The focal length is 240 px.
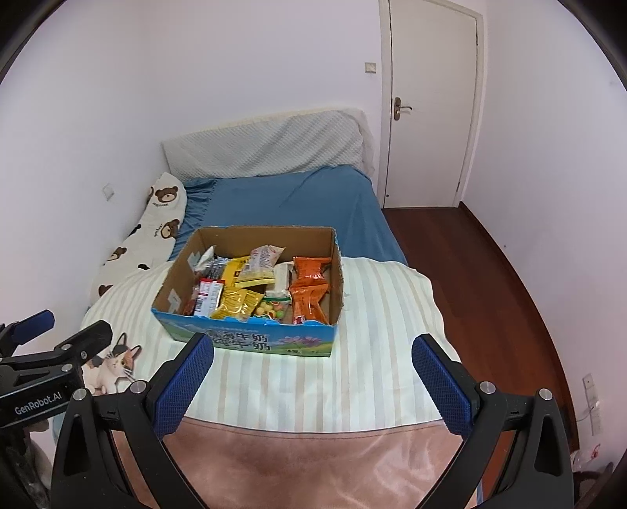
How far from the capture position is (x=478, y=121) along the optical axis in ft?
4.318

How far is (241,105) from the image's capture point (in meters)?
1.318

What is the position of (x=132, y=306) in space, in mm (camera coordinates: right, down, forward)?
(-424, 99, 459)

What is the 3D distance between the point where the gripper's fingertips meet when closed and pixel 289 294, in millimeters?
352

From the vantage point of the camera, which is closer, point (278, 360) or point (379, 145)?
point (278, 360)

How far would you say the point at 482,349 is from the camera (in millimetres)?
1053

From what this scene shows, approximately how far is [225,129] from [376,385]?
165.5 cm

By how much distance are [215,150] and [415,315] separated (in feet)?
5.293

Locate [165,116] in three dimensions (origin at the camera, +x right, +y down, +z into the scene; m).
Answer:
(-1.033, -1.052, 1.257)

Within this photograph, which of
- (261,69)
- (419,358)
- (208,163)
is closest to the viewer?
(419,358)

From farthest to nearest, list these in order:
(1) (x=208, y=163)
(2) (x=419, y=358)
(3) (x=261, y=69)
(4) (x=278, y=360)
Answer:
1. (1) (x=208, y=163)
2. (3) (x=261, y=69)
3. (4) (x=278, y=360)
4. (2) (x=419, y=358)

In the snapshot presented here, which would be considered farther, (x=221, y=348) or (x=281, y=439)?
(x=221, y=348)

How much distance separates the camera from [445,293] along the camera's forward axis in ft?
4.376

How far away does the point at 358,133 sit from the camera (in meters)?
1.449

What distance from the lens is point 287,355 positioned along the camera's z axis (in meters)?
0.407

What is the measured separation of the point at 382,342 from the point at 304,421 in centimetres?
19.9

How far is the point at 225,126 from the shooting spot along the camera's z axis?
1.374 metres

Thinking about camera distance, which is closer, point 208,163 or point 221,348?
point 221,348

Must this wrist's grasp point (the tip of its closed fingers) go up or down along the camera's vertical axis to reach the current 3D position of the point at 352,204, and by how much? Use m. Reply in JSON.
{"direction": "up", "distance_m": 0.355}

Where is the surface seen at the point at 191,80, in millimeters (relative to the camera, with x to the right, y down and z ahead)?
(-793, -1225, 1120)

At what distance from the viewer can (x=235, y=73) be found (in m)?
1.142

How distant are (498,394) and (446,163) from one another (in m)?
2.108

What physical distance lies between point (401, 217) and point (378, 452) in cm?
182.2

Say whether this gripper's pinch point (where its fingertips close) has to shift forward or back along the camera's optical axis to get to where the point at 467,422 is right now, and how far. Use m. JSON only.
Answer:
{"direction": "back", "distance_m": 0.073}

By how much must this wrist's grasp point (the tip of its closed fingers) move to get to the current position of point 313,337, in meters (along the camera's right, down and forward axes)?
(0.004, 0.073, 0.229)

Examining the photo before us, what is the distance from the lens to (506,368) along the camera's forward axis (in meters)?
0.941

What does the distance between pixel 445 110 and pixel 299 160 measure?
1179 mm
